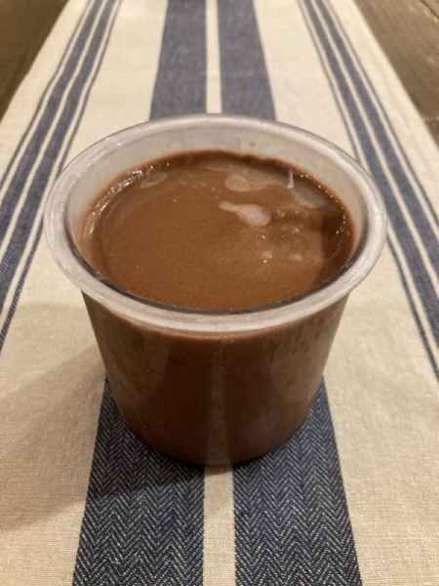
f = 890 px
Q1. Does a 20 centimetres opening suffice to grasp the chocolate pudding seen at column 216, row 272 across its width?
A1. yes

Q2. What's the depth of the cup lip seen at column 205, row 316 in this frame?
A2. 22.7 centimetres

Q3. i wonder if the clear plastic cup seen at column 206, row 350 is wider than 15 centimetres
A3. no

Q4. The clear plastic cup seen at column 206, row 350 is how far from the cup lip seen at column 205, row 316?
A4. 1.2 centimetres

